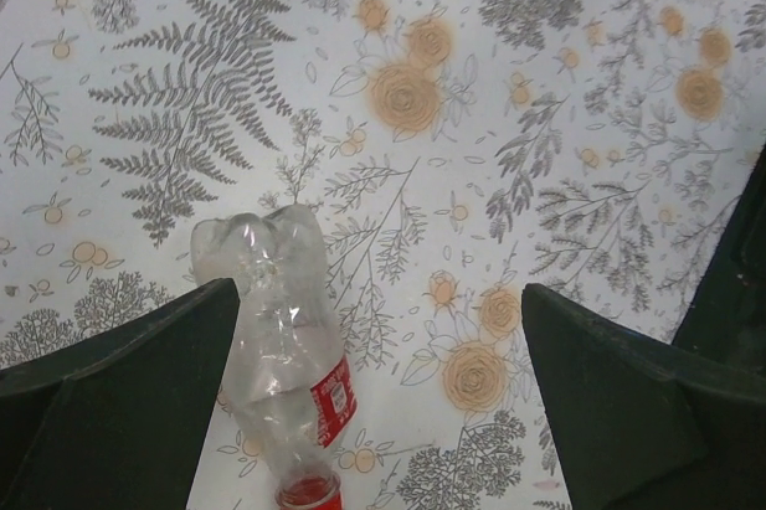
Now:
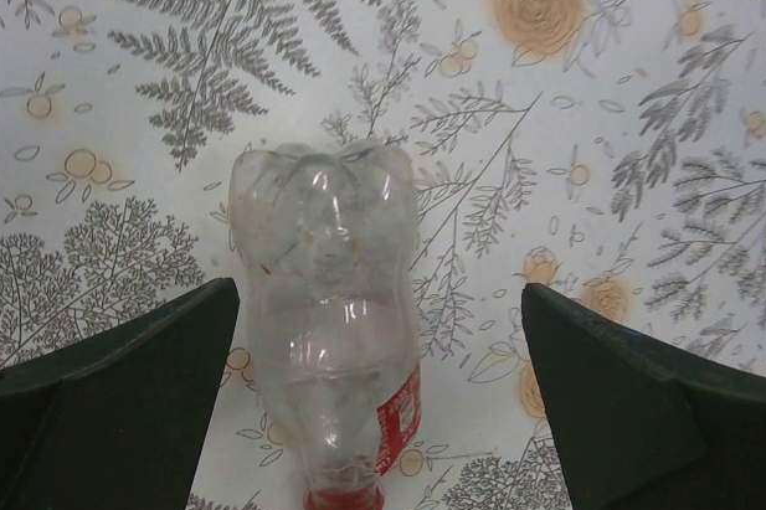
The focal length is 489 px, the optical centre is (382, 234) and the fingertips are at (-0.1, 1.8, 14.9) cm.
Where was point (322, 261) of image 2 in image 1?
[262, 295]
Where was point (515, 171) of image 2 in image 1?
[409, 216]
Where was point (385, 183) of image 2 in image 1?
[296, 228]
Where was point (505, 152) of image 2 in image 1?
[399, 203]
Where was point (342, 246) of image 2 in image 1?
[274, 281]
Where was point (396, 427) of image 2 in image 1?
[331, 407]
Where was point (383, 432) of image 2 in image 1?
[319, 409]
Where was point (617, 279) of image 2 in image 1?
[507, 288]
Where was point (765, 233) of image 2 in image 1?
[618, 237]
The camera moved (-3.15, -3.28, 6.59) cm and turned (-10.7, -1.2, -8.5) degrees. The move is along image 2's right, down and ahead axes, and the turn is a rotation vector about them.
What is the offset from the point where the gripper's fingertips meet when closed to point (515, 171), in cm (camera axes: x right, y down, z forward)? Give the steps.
Same point in image 1: (409, 216)
Lens distortion: small
Without the rotation = (409, 216) rotated by (10.7, 1.2, 8.5) degrees = (429, 128)
Disparity in x = 429 - 515 = -86 px
Pixels from centre = 429 - 382 = 47 px
Depth = (focal length * move right - pixels from centre * move ahead) / disparity = (489 * (-3.15) - 47 * 6.59) / (-86) = (-1540.35 - 309.73) / (-86) = -1850.08 / (-86) = 21.5 cm
Right of the camera = (x - centre x) * depth / focal length = (515 - 382) * 21.5 / 489 = 5.8 cm
Down from the camera = (y - centre y) * depth / focal length = (171 - 234) * 21.5 / 489 = -2.8 cm
From the fingertips = (right, down, depth) - fingertips = (5.8, -2.8, 21.5) - (-0.1, 1.8, 14.9) = (5.9, -4.6, 6.6) cm
Is that point where the fingertips would close? no
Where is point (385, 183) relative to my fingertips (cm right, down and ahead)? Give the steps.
Same point in image 1: (296, 228)
Lens distortion: small
Without the rotation = (296, 228) rotated by (10.7, 1.2, 8.5) degrees = (313, 124)
Disparity in x = 313 - 385 = -72 px
Pixels from centre = 313 - 382 = -69 px
Depth = (focal length * move right - pixels from centre * move ahead) / disparity = (489 * (-3.15) - (-69) * 6.59) / (-72) = (-1540.35 - (-454.71)) / (-72) = -1085.64 / (-72) = 15.1 cm
Right of the camera = (x - centre x) * depth / focal length = (385 - 382) * 15.1 / 489 = 0.1 cm
Down from the camera = (y - centre y) * depth / focal length = (183 - 234) * 15.1 / 489 = -1.6 cm
From the fingertips = (right, down, depth) - fingertips = (0.1, -1.6, 15.1) - (-0.1, 1.8, 14.9) = (0.2, -3.4, 0.2) cm
Is that point where the fingertips would close? no
